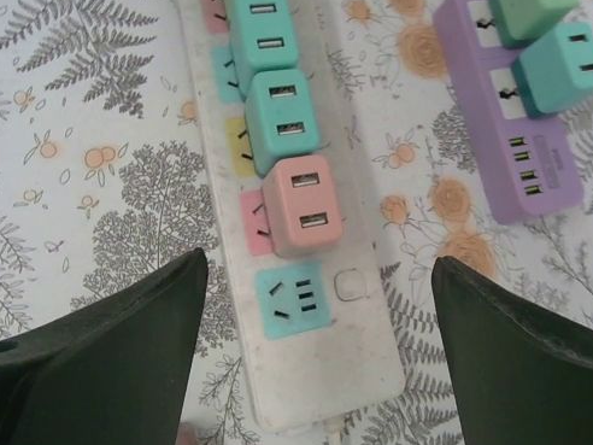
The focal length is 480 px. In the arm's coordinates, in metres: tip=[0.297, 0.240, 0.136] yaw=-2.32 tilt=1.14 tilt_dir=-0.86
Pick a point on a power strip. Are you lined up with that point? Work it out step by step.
Power strip: at (347, 381)
Going straight down, the gripper lands at: (276, 288)
Offset right in the image ≈ 0.038 m
Offset up in the image ≈ -0.045 m
Image right, in the arm's axes = (cos(yaw), sin(yaw)) = (cos(-2.32), sin(-2.32)) = (-0.681, -0.732)
Image up, in the arm's axes = (-sin(yaw), cos(yaw)) = (0.732, -0.681)
Move = offset right × image right + offset up × image up = 0.038 × (-0.681, -0.732) + (-0.045) × (0.732, -0.681) = (-0.059, 0.003) m
Target = tip + move = (0.297, 0.240) + (-0.059, 0.003) = (0.238, 0.243) m
Length of the move = √((-0.059)² + 0.003²) = 0.059 m
Lined up (within 0.02 m)? 0.059 ≥ 0.02, so no
